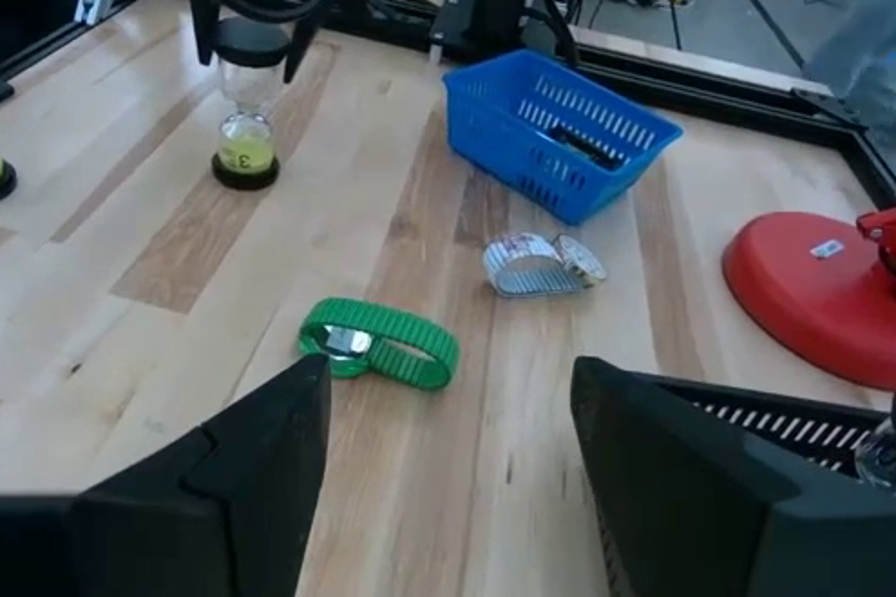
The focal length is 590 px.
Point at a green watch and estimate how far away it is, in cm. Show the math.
Position in the image: (362, 331)
Opposite edges: (301, 332), (459, 354)
Apparent size = sqrt((459 - 301)**2 + (354 - 332)**2) = 160 px
Actual size ~ 8.2 cm
Depth = focal length * actual size / apparent size = 590 * 8.2 / 160 = 30.2 cm
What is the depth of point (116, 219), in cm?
36.1
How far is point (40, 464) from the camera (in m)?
0.249
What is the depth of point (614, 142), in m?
0.472
